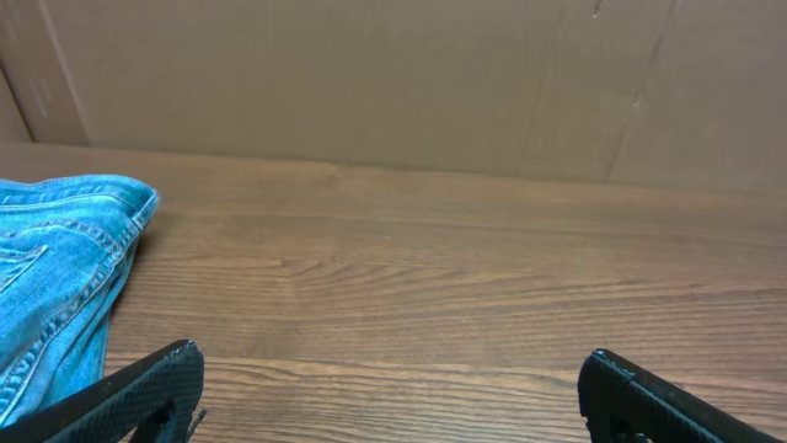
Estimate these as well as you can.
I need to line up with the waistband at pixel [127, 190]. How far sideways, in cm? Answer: Close to 24.0 cm to the left.
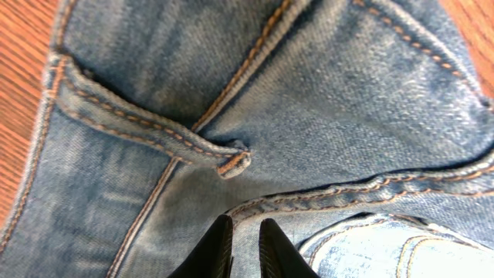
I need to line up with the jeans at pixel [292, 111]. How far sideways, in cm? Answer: Close to 2.3 cm to the right.
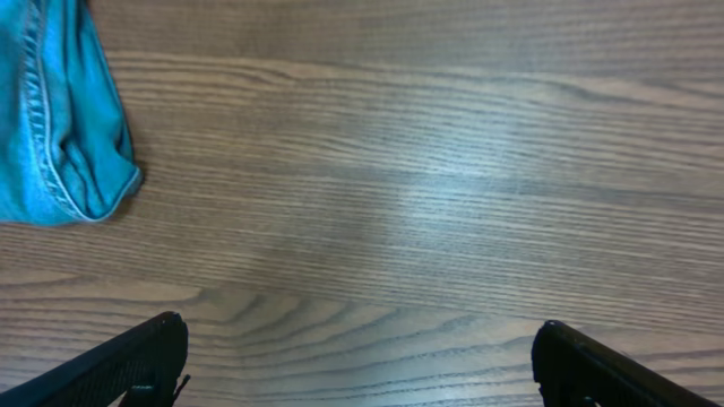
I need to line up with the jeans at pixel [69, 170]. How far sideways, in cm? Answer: Close to 17.7 cm to the left.
